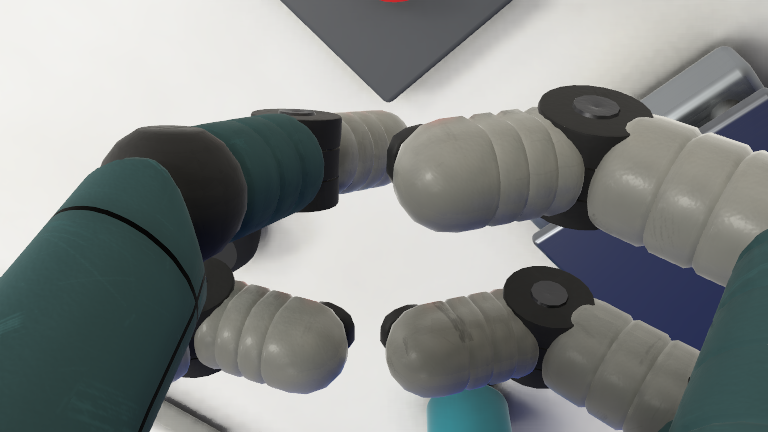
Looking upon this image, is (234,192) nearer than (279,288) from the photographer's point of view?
Yes

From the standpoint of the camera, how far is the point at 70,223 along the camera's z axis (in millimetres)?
65

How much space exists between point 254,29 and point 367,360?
259 mm

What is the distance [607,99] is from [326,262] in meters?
0.338

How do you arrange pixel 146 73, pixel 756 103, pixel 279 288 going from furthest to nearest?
pixel 279 288, pixel 146 73, pixel 756 103

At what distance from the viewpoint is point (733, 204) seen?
7.8 cm

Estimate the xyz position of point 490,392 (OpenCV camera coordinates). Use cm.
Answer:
(8.0, 13.3, 48.4)

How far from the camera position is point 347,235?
0.407 m

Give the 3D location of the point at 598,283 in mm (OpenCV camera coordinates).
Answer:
(115, 36, 344)

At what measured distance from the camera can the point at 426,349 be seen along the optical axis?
0.106m

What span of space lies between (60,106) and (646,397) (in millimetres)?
349

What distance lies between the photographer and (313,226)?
0.403m

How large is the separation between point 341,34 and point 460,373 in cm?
23.4

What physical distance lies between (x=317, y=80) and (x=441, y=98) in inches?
2.66

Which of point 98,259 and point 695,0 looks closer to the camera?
point 98,259

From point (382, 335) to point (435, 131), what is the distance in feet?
0.146

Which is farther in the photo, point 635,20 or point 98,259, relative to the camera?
point 635,20

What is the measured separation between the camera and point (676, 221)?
0.269ft

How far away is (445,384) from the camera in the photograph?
107 millimetres

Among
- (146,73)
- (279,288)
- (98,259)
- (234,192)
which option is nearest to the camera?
(98,259)

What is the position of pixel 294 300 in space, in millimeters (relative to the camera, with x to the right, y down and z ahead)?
(-16, 15, 113)

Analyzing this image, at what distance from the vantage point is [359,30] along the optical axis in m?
0.308

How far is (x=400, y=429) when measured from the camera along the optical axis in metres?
0.530
